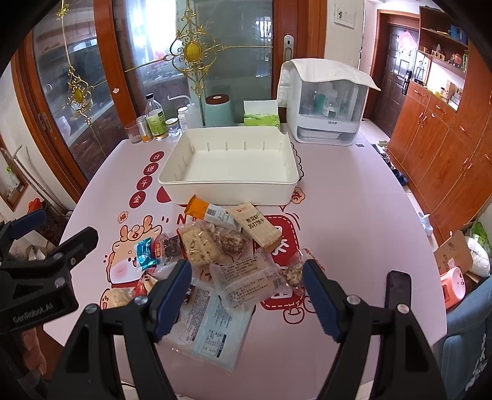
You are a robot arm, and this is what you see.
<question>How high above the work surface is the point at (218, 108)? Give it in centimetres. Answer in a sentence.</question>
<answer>It's 10.6 cm up.</answer>
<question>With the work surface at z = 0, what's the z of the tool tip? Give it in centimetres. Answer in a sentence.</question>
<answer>The tips are 22.3 cm up.</answer>
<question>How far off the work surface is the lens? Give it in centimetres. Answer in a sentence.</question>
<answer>The camera is at 34.8 cm.</answer>
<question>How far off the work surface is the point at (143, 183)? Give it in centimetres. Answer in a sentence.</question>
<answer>Its height is 0.0 cm.</answer>
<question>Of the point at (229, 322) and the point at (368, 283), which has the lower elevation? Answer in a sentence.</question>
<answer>It's the point at (368, 283).</answer>
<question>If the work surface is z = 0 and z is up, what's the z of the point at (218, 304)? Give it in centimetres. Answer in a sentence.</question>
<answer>Its height is 3.0 cm.</answer>
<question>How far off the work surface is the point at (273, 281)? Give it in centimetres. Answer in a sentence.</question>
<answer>Its height is 4.1 cm.</answer>
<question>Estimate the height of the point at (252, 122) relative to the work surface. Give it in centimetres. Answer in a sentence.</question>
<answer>It's 5.5 cm up.</answer>
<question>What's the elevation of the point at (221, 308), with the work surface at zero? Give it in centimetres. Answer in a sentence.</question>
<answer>It's 2.8 cm up.</answer>
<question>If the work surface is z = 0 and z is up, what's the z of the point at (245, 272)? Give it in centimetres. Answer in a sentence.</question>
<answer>Its height is 4.9 cm.</answer>
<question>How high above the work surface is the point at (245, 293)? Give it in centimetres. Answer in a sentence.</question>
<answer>Its height is 5.1 cm.</answer>
